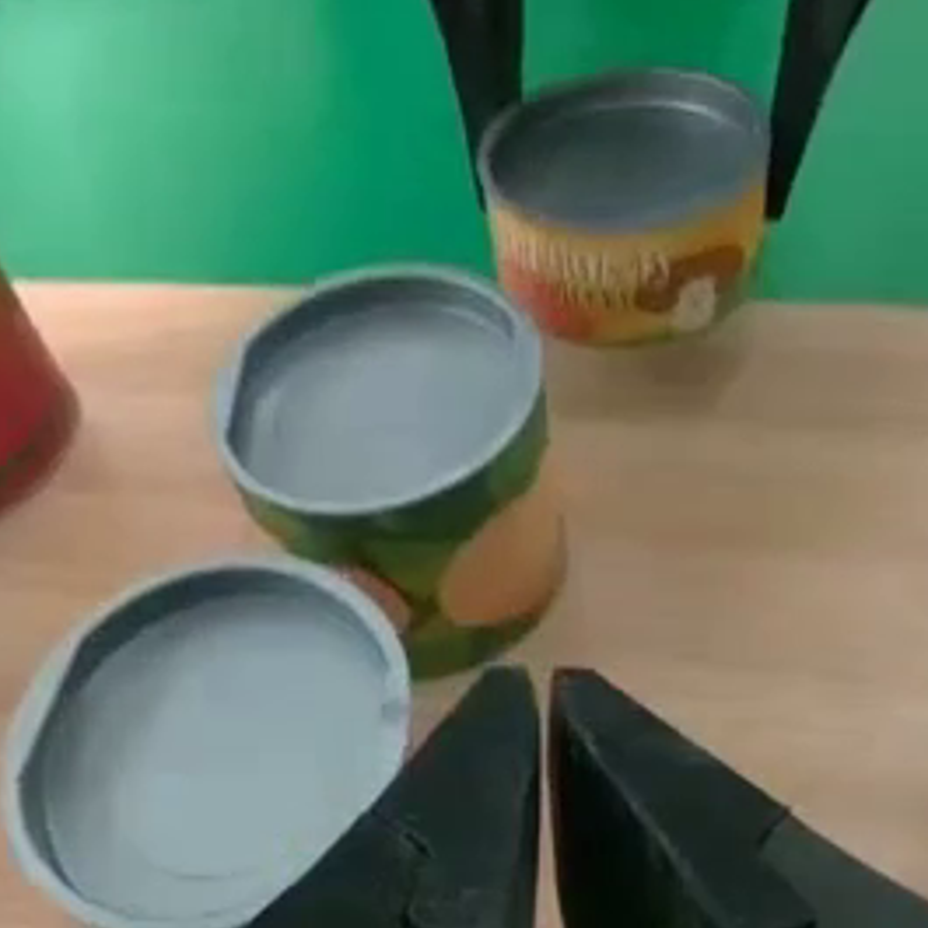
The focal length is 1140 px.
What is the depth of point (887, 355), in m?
0.270
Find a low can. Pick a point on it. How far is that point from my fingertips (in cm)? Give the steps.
Where the fingertips would meet: at (541, 716), depth ~ 11.0 cm
Low can: at (625, 159), depth ~ 25.0 cm
Forward = object depth - fingertip depth = 25.0 - 11.0 = 14.0 cm
Right of the fingertips ~ 3.2 cm
Down from the fingertips ~ -9.8 cm
Distance = sqrt(forward**2 + right**2 + down**2) = sqrt(14.0**2 + 3.2**2 + (-9.8)**2) = 17.4 cm
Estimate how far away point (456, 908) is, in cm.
6.1
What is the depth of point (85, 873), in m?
0.166
